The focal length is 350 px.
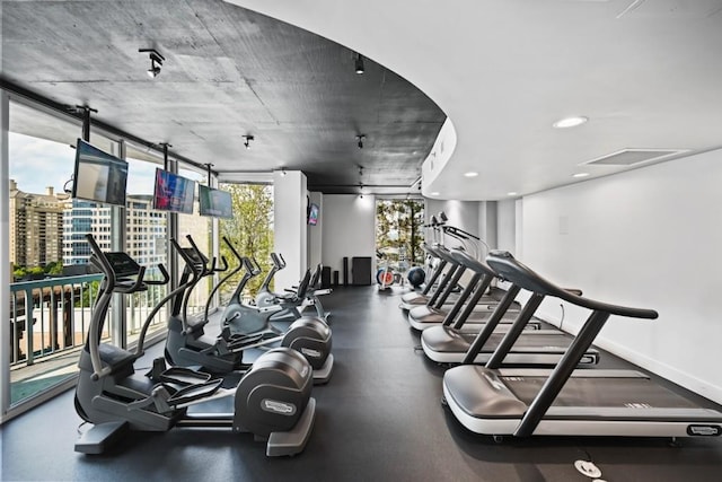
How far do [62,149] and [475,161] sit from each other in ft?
15.4

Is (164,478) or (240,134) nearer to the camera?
(164,478)

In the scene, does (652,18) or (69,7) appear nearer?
(652,18)

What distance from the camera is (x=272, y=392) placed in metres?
2.46

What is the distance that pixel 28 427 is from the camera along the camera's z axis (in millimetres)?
2857

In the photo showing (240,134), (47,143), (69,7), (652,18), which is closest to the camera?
(652,18)

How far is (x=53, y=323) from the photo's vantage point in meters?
3.94

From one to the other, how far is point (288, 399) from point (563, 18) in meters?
2.64

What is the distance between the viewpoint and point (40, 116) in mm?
3615

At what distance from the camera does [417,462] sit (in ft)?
7.79

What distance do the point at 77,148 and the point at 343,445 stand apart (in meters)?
3.46

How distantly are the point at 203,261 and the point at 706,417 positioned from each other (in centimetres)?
455

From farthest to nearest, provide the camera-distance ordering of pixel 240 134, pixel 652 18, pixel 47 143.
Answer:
pixel 240 134, pixel 47 143, pixel 652 18

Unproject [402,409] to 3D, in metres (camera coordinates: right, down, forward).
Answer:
(0.37, 1.52, 3.12)

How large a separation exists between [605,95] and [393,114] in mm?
2396

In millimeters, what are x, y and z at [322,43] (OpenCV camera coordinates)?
(-289, -1464, 2564)

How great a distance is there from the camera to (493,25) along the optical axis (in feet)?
4.66

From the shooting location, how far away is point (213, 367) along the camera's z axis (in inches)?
147

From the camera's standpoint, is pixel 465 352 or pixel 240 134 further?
pixel 240 134

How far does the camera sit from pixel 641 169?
418 cm

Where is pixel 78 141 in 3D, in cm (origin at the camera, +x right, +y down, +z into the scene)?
(-256, -90, 313)

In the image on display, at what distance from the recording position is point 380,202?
11703 millimetres

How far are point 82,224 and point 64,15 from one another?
103 inches
